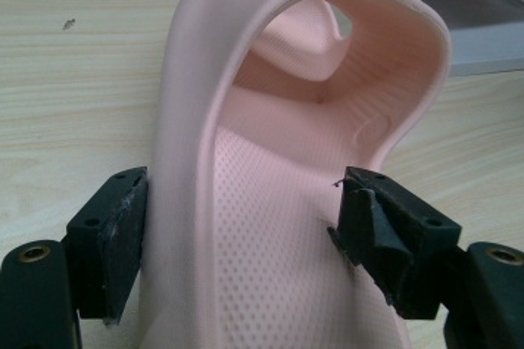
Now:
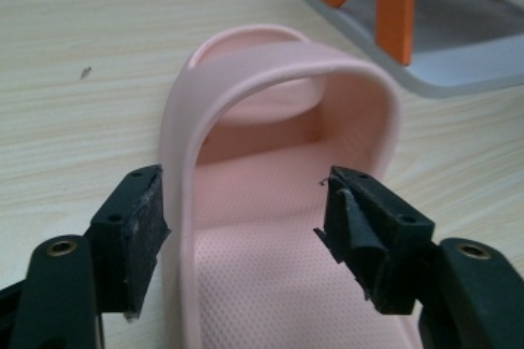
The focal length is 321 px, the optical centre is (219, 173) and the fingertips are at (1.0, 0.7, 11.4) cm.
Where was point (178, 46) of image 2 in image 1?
[170, 6]
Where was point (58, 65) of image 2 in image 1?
[39, 14]
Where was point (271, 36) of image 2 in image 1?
out of view
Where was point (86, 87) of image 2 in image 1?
[68, 38]
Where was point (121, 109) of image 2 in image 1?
[105, 63]
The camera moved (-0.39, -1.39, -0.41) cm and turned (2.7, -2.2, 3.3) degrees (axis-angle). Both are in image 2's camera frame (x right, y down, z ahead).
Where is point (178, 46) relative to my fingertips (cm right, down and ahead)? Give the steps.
Same point in image 1: (170, 6)
Lens distortion: small
Without the rotation = (170, 6) rotated by (-2.7, 2.2, -3.3) degrees = (175, 28)
Parallax in y = 28 − 46 = -18 px
Pixels from centre = 28 − 173 = -145 px
Depth = (focal length × move down − pixels from centre × move ahead) / parallax = (321 × (-1.39) − (-145) × (-0.41)) / (-18) = (-446.19 − 59.45) / (-18) = -505.64 / (-18) = 28.1 cm
Right of the camera = (x − centre x) × depth / focal length = (178 − 219) × 28.1 / 321 = -3.6 cm
Down from the camera = (y − centre y) × depth / focal length = (46 − 173) × 28.1 / 321 = -11.1 cm
Offset = (right, down, depth) − fingertips = (-3.6, -11.1, 28.1) − (1.0, 0.7, 11.4) = (-4.6, -11.8, 16.7) cm
Between the fingers? no
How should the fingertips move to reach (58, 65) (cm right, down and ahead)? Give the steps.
Same point in image 1: (39, 14)
Lens distortion: small
Without the rotation = (39, 14) rotated by (-2.7, 2.2, -3.3) degrees = (50, 45)
Parallax in y = 45 − 65 = -20 px
Pixels from centre = 45 − 173 = -128 px
Depth = (focal length × move down − pixels from centre × move ahead) / parallax = (321 × (-1.39) − (-128) × (-0.41)) / (-20) = (-446.19 − 52.48) / (-20) = -498.67 / (-20) = 24.9 cm
Right of the camera ≈ -12.6 cm
Down from the camera ≈ -8.5 cm
Offset = (right, down, depth) − fingertips = (-12.6, -8.5, 24.9) − (1.0, 0.7, 11.4) = (-13.6, -9.2, 13.5) cm
Between the fingers? no
